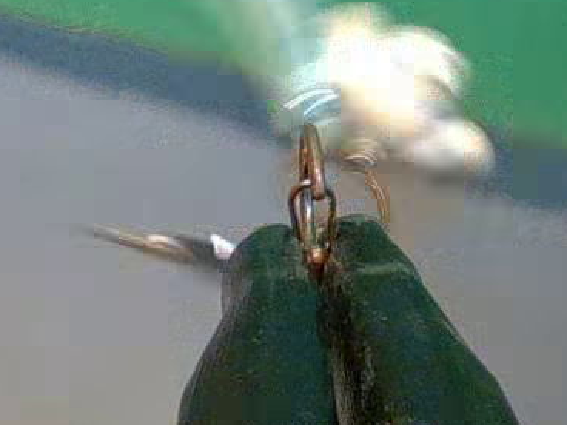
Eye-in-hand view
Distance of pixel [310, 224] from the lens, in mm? 97 millimetres.
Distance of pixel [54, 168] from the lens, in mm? 309 millimetres.
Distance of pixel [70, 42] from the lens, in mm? 256 millimetres.
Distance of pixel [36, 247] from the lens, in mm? 358 millimetres.
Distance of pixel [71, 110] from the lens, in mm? 281 millimetres.
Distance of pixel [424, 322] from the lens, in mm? 70 millimetres.
